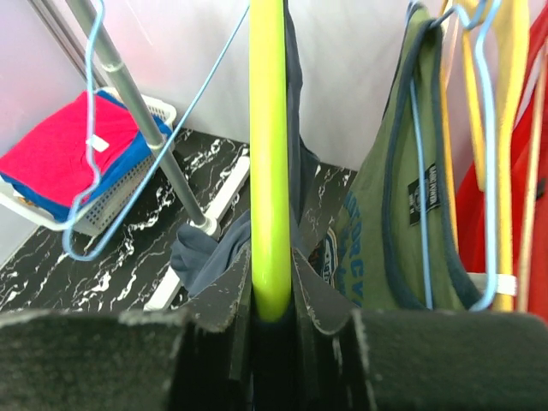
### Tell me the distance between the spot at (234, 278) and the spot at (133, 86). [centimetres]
I get 35.5 centimetres.

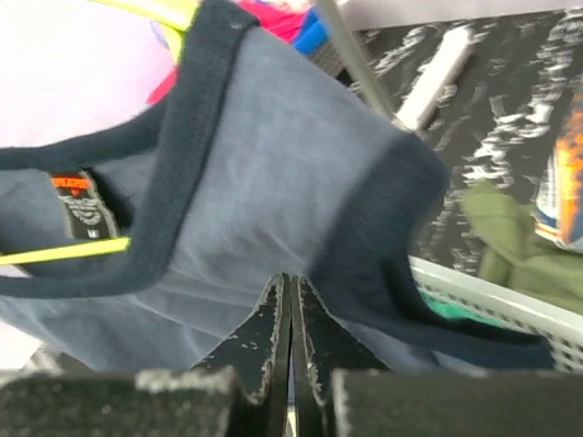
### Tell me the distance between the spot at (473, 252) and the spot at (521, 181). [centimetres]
I get 9.4 centimetres.

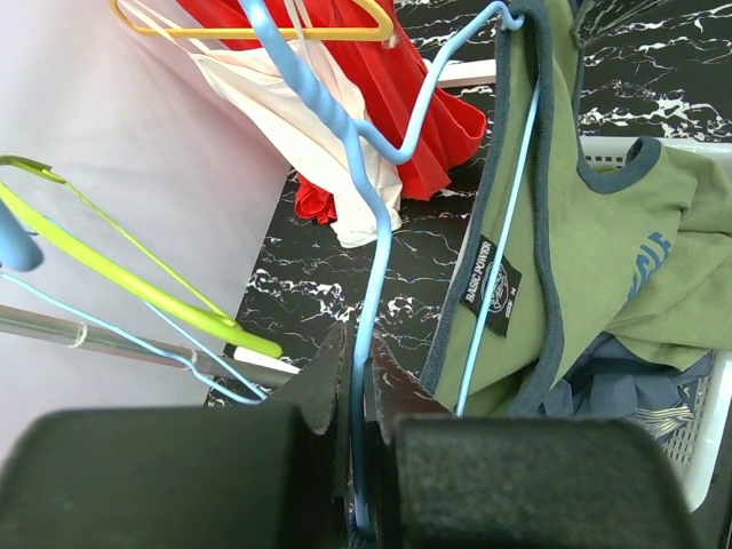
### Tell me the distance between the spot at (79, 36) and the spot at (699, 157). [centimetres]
I get 69.7 centimetres.

